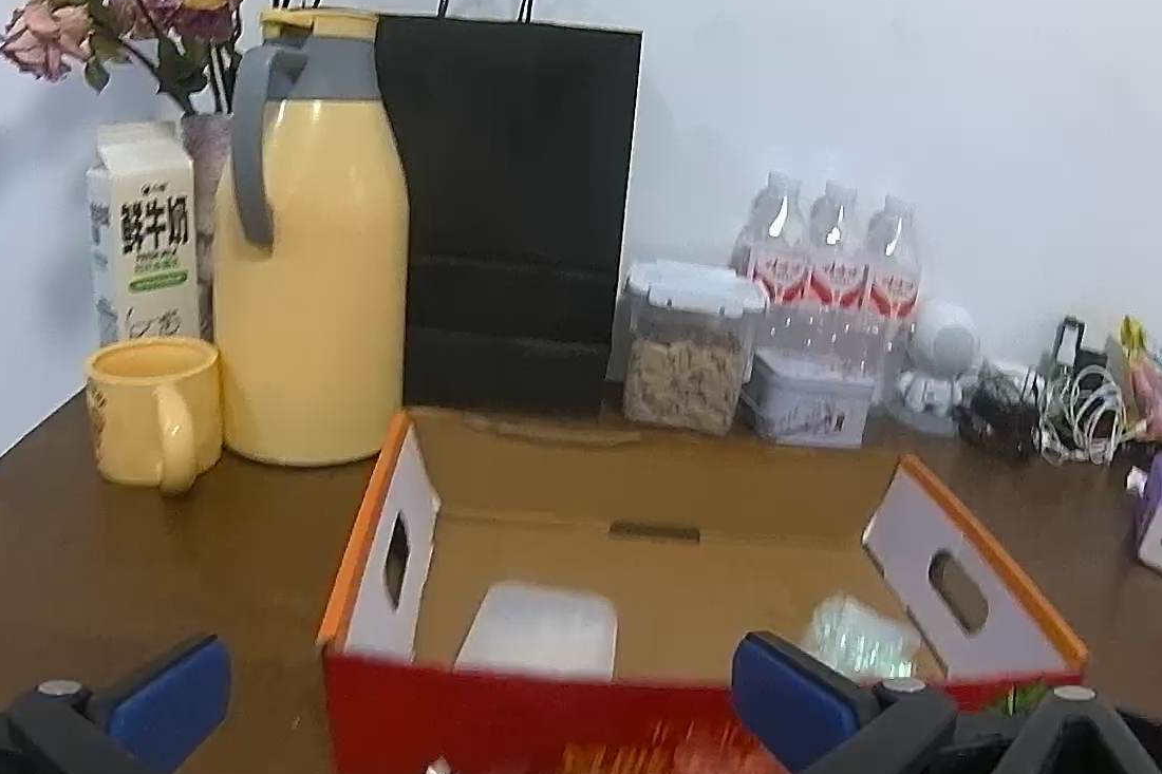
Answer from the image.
Of right or left, which half of the picture contains the yellow jug? left
Which half of the photo, left or right, would you crop off to keep the yellow jug? right
